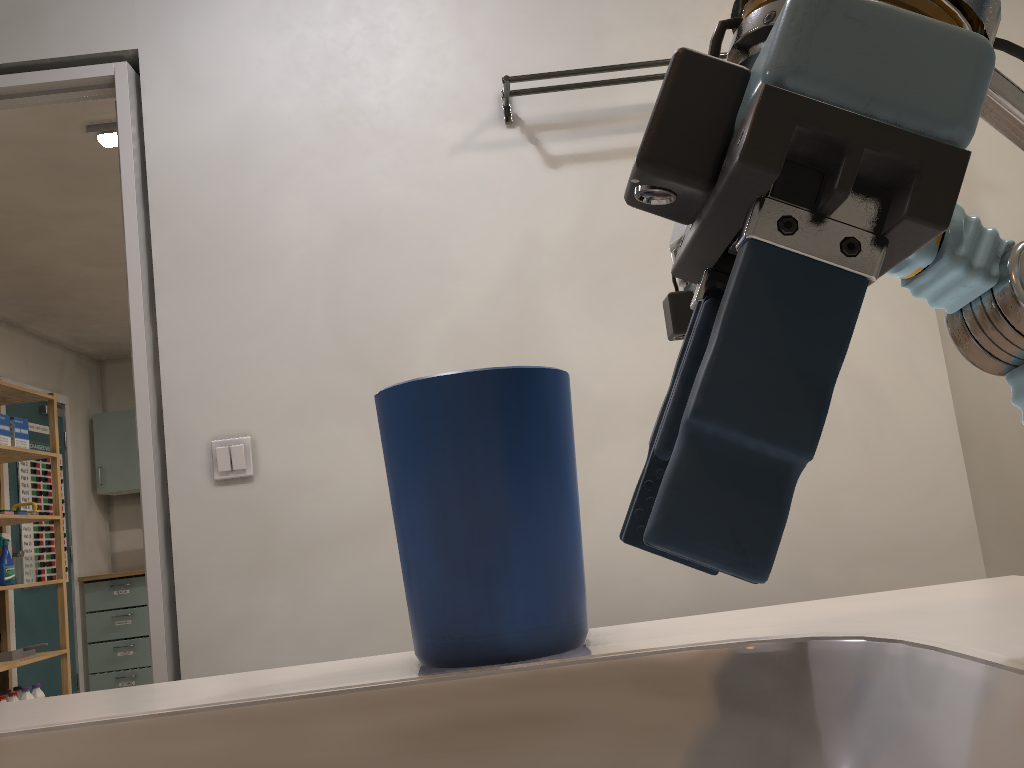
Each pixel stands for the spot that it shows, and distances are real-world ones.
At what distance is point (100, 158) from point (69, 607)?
3.554m

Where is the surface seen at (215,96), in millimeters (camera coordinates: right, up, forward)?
(-665, 645, 2131)

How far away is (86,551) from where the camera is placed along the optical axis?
6407 mm

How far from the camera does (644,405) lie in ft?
6.673

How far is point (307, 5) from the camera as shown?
216.5 centimetres

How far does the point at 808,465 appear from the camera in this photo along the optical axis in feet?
6.618

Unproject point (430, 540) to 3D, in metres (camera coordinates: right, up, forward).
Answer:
(-0.027, -0.052, 0.314)

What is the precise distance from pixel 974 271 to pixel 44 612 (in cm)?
604.2

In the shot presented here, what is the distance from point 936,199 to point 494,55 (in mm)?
2070

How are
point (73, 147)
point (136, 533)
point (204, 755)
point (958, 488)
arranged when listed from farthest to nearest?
point (136, 533), point (73, 147), point (958, 488), point (204, 755)

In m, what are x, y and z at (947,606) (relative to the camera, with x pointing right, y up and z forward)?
(0.143, -0.073, 0.312)

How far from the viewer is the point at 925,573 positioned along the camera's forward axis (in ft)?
6.513

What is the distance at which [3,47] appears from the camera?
2145mm

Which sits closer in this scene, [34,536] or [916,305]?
[916,305]

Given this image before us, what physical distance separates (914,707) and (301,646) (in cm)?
185.2

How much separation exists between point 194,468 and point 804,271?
1.947 metres

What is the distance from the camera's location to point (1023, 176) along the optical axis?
2.241 metres

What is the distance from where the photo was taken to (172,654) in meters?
1.986

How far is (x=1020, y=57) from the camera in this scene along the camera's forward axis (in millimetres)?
273

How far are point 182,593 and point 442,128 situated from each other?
45.10 inches

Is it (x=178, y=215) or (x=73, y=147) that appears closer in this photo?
(x=178, y=215)

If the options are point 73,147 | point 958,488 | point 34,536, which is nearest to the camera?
point 958,488

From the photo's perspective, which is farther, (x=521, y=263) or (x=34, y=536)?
(x=34, y=536)
